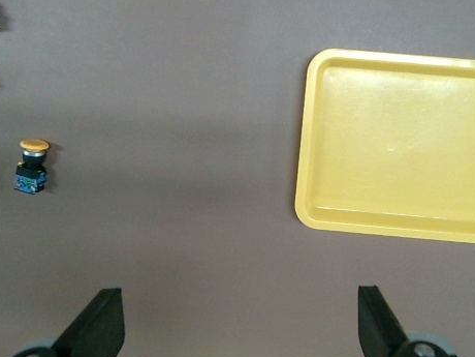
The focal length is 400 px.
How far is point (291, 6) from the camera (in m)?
0.569
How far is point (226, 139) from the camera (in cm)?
60.8
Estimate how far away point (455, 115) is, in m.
0.585
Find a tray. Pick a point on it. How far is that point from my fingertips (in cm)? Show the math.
Where the fingertips would meet: pixel (241, 294), depth ~ 16.4 cm
Tray: pixel (417, 146), depth ~ 59.6 cm
Forward = object depth - fingertip depth = 59.6 - 16.4 = 43.2 cm
Right of the fingertips ~ 23.5 cm
Down from the fingertips ~ -6.3 cm
Straight-line distance = sqrt(forward**2 + right**2 + down**2) = sqrt(43.2**2 + 23.5**2 + (-6.3)**2) = 49.6 cm
